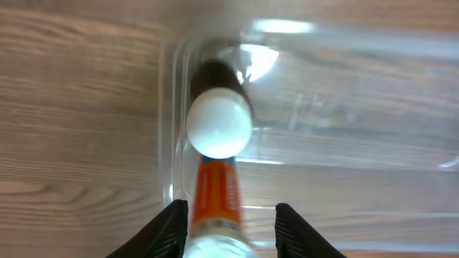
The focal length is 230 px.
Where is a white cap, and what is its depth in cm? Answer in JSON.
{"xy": [219, 119], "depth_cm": 9.8}
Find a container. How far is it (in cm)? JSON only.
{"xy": [349, 154], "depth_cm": 24.1}
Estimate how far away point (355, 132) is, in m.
0.233
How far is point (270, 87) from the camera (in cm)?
21.2
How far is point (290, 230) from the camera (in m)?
0.072
